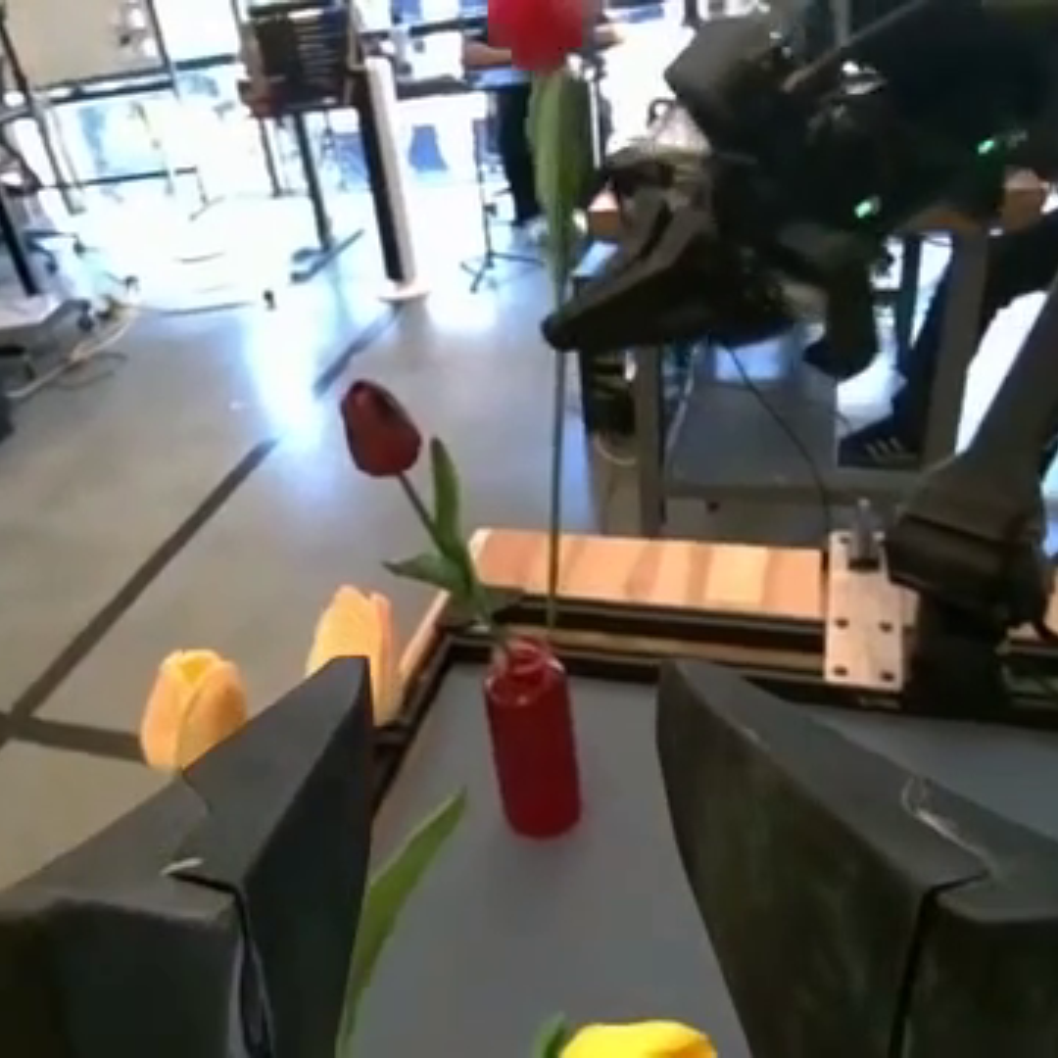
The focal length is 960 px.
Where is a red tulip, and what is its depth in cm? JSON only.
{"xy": [380, 430], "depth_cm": 43.0}
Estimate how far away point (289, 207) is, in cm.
489.3
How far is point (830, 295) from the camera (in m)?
0.340
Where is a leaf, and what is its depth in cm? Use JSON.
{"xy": [407, 865], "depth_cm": 32.8}
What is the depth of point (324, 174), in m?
4.703
